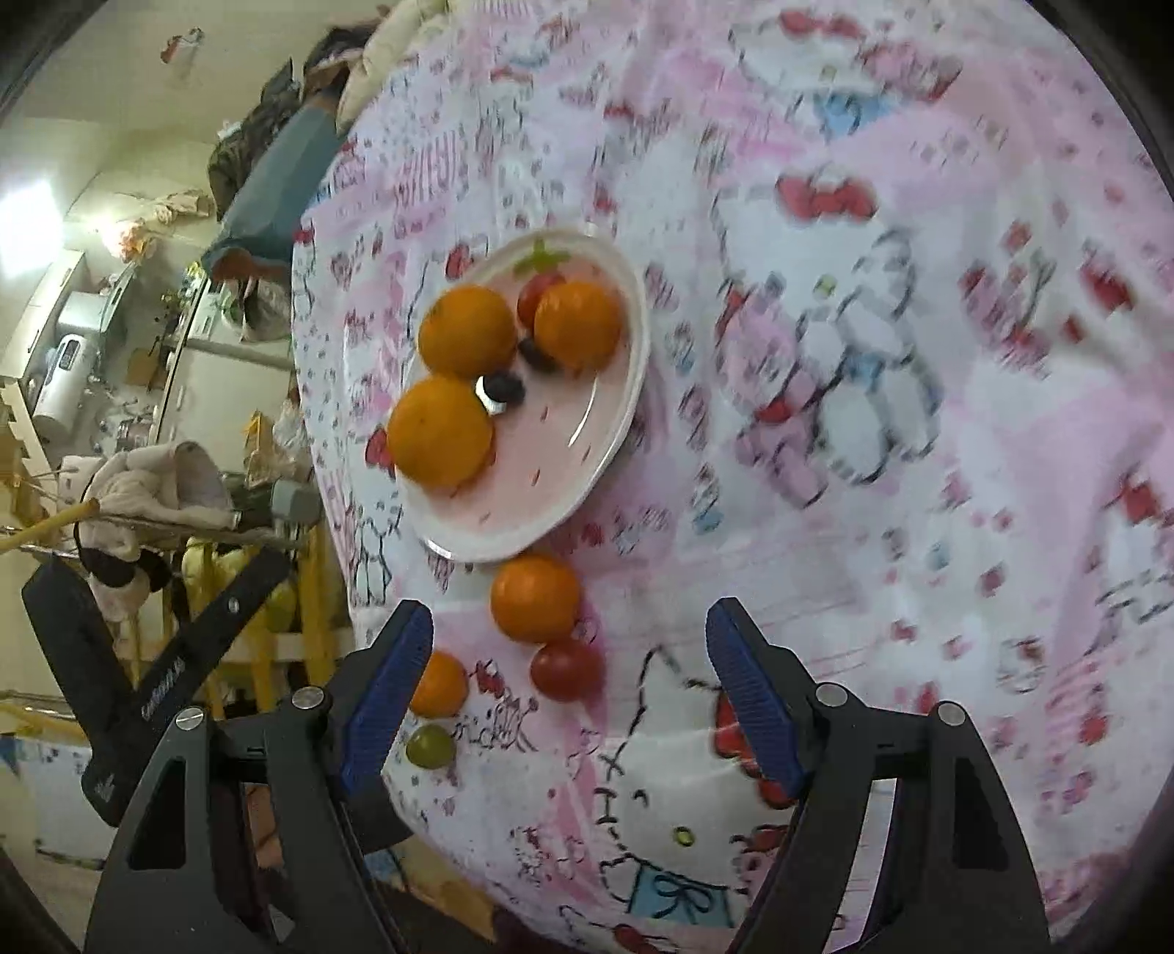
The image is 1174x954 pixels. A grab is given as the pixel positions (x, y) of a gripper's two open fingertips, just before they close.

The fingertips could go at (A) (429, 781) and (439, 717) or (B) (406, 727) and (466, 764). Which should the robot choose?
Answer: B

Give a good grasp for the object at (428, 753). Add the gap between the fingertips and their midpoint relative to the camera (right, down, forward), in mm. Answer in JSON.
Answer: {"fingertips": [[413, 715], [451, 782]], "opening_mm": 52, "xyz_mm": [-87, 164, 243]}

